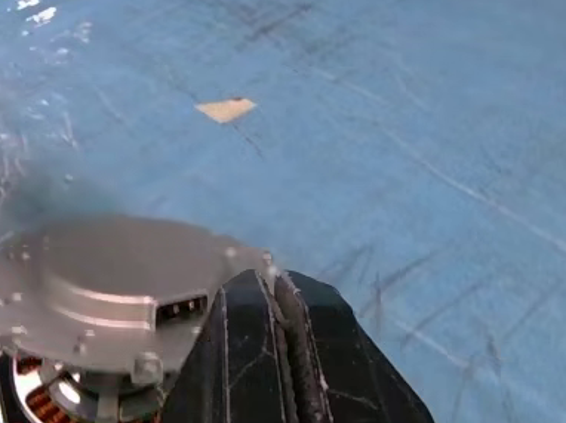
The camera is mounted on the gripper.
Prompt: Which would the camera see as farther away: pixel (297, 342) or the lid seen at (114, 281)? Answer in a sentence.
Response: Of pixel (297, 342) and the lid seen at (114, 281), the camera is farther from the lid seen at (114, 281).

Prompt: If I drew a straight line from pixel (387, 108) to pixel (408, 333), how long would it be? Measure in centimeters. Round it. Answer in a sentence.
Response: The Euclidean distance from pixel (387, 108) to pixel (408, 333) measures 14 centimeters.

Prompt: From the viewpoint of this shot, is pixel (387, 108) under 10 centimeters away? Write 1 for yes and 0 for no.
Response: 0

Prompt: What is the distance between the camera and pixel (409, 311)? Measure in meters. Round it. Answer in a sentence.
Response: The z-distance from the camera to pixel (409, 311) is 0.23 meters.

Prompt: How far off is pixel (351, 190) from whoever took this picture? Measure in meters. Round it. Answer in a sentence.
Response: Relative to the camera, pixel (351, 190) sits at a depth of 0.28 meters.

